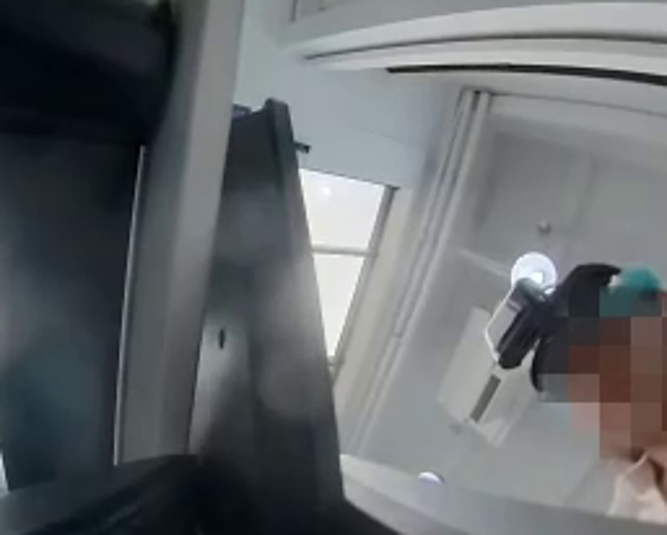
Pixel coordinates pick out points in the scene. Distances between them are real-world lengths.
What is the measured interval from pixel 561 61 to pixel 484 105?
2704 mm

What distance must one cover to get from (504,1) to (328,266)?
366.6cm

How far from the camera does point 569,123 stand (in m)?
3.818

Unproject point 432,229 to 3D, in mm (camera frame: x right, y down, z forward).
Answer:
(1219, -458, 4910)

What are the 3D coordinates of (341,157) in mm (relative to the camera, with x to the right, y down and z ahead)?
(103, -1150, 4071)

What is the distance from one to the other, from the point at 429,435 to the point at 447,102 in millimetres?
4730

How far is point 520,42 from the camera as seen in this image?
189.2 cm

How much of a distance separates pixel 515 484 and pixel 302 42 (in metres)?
5.841

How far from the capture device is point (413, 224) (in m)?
5.096

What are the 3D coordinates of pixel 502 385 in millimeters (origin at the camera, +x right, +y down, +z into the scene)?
(1794, 1217, 4056)

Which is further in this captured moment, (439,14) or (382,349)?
(382,349)

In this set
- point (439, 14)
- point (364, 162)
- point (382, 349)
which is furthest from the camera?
point (382, 349)

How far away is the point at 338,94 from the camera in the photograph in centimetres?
375.1

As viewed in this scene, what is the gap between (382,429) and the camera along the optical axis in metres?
6.525

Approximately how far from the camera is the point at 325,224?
15.331 ft

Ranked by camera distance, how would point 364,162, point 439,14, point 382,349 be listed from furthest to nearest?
1. point 382,349
2. point 364,162
3. point 439,14

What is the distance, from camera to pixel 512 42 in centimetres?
192.8

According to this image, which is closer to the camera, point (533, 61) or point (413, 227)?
point (533, 61)

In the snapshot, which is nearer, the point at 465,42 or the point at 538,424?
the point at 465,42

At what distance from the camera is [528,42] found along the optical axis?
1.858m

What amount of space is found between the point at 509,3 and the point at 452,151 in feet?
9.973

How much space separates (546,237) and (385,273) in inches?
79.98

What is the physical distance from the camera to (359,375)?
5.584 metres
